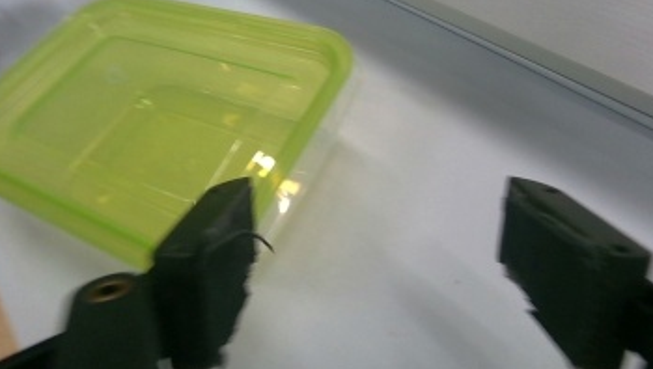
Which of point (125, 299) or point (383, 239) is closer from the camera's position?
point (125, 299)

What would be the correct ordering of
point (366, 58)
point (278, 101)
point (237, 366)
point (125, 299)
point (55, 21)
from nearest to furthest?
point (125, 299)
point (237, 366)
point (278, 101)
point (366, 58)
point (55, 21)

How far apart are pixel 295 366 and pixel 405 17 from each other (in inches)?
7.51

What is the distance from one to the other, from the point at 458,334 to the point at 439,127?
3.63 inches

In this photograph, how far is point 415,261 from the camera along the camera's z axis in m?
0.156

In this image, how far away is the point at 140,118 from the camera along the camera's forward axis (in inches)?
8.31

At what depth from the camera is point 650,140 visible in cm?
16.4

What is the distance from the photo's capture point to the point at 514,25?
0.627ft

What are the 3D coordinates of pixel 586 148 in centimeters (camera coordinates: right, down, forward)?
(11.2, -1.6, 16.8)

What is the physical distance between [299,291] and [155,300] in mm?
96

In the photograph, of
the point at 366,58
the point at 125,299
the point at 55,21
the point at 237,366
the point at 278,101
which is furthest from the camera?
the point at 55,21

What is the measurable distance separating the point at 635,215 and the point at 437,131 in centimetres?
8.5

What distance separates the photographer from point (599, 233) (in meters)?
0.069

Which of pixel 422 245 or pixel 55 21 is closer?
pixel 422 245

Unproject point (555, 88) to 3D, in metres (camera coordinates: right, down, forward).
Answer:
(0.108, -0.046, 0.186)

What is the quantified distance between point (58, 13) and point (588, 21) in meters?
0.339

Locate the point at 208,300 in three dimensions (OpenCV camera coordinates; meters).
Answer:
(-0.019, 0.019, 0.067)

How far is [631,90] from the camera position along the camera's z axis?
0.162 m

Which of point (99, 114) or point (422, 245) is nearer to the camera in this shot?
point (422, 245)

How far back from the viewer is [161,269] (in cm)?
6.5

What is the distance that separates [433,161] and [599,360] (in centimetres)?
11.6

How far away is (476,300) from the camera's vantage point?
0.474 ft

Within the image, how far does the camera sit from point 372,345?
0.469 feet
